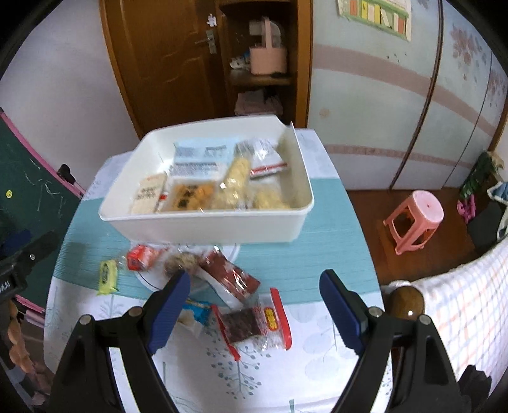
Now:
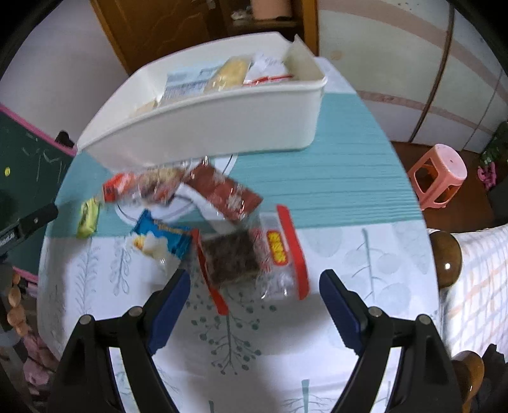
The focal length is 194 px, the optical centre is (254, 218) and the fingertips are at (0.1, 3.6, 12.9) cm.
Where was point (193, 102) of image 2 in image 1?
[209, 216]
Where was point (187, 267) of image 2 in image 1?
[207, 329]
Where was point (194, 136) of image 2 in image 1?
[208, 232]
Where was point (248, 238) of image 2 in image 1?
[252, 313]
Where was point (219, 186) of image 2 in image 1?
[229, 274]
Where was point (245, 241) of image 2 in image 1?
[251, 315]
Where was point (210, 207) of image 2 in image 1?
[223, 289]
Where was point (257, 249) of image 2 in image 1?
[258, 320]
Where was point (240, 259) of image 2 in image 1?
[247, 328]
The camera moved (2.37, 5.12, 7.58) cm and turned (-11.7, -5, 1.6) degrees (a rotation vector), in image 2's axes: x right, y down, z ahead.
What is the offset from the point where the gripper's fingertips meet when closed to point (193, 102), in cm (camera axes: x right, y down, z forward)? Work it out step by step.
In image 1: (209, 216)
Lens distortion: too large to triangulate
Depth by eye ≈ 13.6 cm
Right of the camera ≈ -5.1 cm
Down from the camera ≈ -9.7 cm
Offset = (right, down, depth) − fingertips = (-5.1, -9.7, 13.6) − (0.1, 3.6, 12.9) = (-5.2, -13.3, 0.7) cm
Would closing now pinch that exact spot? no
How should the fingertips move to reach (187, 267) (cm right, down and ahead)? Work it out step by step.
In image 1: (207, 329)
Lens distortion: too large to triangulate
Depth by eye ≈ 16.6 cm
Right of the camera ≈ -6.1 cm
Down from the camera ≈ 4.5 cm
Offset = (right, down, depth) − fingertips = (-6.1, 4.5, 16.6) − (0.1, 3.6, 12.9) = (-6.2, 0.9, 3.7) cm
Would closing now pinch that exact spot? no
